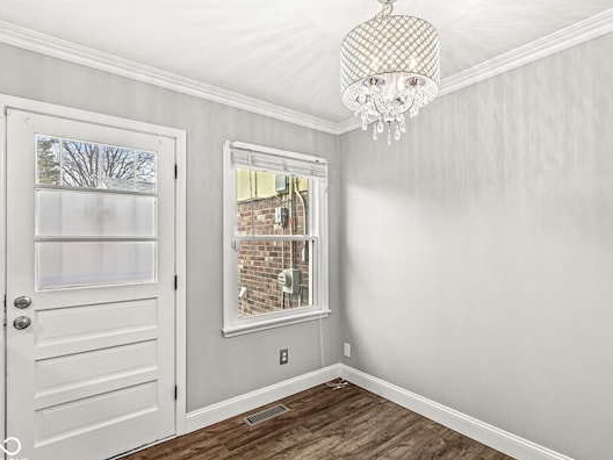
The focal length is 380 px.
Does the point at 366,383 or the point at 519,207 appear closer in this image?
the point at 519,207

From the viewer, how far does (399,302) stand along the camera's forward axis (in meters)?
2.95

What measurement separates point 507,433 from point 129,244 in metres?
2.66

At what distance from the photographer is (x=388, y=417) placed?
276 centimetres

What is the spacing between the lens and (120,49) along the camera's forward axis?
2.31 meters

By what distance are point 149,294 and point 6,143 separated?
1.13 meters

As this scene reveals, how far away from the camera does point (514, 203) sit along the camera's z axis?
7.28 ft

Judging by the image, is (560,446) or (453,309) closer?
(560,446)

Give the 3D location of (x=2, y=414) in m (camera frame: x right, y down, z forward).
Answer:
(-1.60, 0.97, 2.09)

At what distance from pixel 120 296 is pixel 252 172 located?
133cm

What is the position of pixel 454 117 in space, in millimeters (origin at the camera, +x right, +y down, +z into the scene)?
(1037, -782, 2564)

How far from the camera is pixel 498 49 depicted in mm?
2182

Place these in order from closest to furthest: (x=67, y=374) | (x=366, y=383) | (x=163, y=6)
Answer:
(x=163, y=6) < (x=67, y=374) < (x=366, y=383)

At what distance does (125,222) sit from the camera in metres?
2.45

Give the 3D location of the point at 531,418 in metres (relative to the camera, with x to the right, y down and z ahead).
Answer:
(1.34, 1.12, 2.14)

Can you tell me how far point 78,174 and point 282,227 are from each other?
1.54 meters

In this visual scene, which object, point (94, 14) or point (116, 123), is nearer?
point (94, 14)

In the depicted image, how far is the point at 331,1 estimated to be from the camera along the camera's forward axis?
5.93ft

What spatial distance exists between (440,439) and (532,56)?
2477 millimetres

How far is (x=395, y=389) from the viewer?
2.98 meters

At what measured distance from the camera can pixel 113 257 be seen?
2.41m

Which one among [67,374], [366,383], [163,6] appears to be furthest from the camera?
[366,383]

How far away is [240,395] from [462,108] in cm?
266
